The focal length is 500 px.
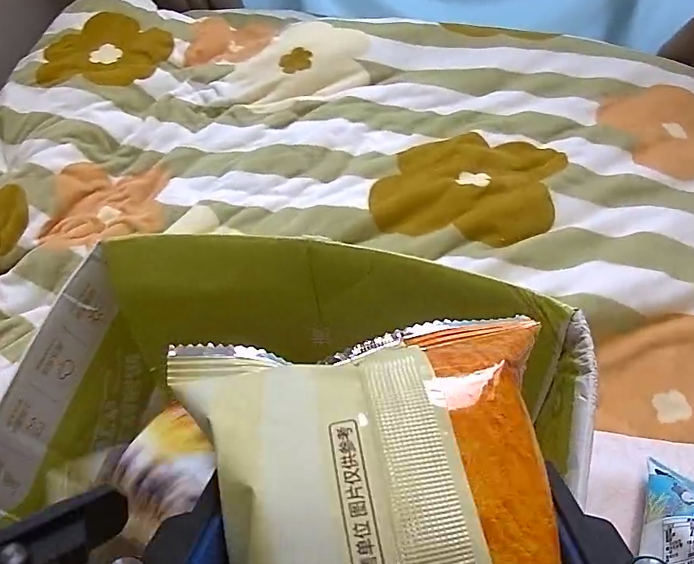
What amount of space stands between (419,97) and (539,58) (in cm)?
27.6

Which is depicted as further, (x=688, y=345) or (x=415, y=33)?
(x=415, y=33)

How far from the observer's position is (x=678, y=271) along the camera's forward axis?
1.767 feet

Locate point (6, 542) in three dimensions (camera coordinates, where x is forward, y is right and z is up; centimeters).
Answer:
(7.4, -7.2, -5.0)

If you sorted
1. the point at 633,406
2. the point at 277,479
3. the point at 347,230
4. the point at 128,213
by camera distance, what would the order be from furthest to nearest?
the point at 128,213 → the point at 347,230 → the point at 633,406 → the point at 277,479

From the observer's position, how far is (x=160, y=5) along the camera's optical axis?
115.9 centimetres

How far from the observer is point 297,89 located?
34.24 inches

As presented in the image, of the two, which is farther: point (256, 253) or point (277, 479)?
point (256, 253)

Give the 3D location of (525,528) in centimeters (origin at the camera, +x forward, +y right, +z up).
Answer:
(7.8, 3.2, -4.4)

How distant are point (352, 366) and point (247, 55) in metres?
1.00

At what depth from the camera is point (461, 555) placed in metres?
0.07

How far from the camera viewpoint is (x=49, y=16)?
1.01m

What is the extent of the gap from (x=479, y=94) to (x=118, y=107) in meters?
0.67

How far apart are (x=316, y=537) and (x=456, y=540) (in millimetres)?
25

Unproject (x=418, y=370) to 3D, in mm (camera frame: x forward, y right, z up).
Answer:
(103, 15, -18)

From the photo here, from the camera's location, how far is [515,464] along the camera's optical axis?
8.7 cm

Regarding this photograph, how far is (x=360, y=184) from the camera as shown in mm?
702

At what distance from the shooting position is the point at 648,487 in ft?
0.73

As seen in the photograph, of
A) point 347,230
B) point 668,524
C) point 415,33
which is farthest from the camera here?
point 415,33

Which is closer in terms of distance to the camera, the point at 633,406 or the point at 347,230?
the point at 633,406

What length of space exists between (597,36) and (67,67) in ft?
4.24

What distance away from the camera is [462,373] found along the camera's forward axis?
10.2 cm

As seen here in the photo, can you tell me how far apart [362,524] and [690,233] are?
69.7 centimetres
